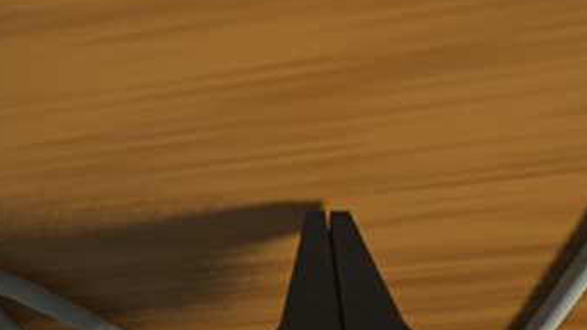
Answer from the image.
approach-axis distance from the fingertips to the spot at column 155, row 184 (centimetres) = 0.7
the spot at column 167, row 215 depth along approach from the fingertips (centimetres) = 0.9
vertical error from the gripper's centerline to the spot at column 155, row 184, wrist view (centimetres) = up by 0.8
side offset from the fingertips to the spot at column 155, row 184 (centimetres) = left by 4.6
